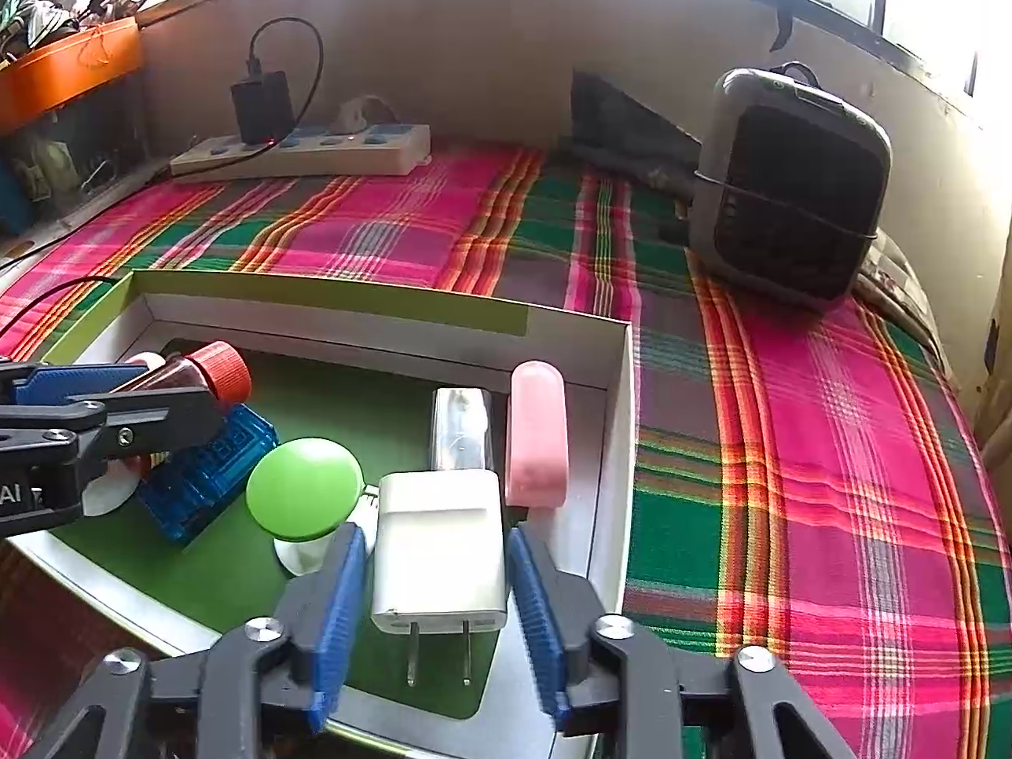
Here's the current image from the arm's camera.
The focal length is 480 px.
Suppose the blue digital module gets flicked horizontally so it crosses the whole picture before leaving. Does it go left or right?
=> right
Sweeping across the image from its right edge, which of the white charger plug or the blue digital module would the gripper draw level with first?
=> the white charger plug
